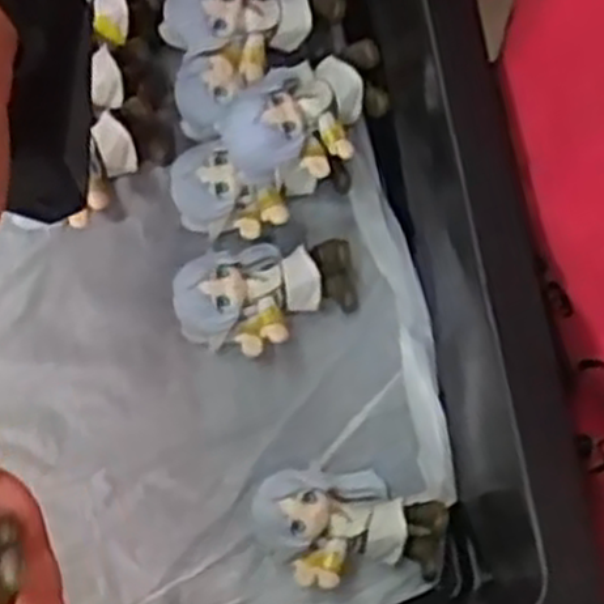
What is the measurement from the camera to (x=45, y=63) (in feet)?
0.893

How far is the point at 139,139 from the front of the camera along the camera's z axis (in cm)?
38.2

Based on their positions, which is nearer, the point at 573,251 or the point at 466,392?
the point at 573,251

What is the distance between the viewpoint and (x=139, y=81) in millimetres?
388

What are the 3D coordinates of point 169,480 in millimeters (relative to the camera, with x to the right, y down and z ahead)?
(-46, 62, 358)

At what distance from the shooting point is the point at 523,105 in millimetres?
310

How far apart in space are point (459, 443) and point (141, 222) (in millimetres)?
139

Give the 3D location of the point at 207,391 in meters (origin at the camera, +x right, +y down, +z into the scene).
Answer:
(-0.034, 0.032, 0.365)

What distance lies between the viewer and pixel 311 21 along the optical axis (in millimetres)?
370

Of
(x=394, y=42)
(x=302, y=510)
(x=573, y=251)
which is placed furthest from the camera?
(x=394, y=42)

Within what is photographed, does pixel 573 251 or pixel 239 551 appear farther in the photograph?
pixel 239 551

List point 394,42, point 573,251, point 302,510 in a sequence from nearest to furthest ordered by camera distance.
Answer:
point 573,251
point 302,510
point 394,42

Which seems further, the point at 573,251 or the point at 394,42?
the point at 394,42

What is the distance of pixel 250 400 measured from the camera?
36.6cm

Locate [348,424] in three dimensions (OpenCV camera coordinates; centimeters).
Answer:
(1.6, 4.3, 36.4)

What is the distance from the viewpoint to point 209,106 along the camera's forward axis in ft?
1.216

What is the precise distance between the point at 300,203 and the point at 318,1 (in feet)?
0.229

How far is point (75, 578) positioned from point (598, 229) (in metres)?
0.204

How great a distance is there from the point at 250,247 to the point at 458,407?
0.302ft

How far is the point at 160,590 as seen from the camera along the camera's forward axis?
0.344m

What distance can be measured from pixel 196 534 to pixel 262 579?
27 millimetres

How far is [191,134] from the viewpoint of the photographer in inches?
15.17

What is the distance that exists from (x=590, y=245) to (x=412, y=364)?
0.250 feet
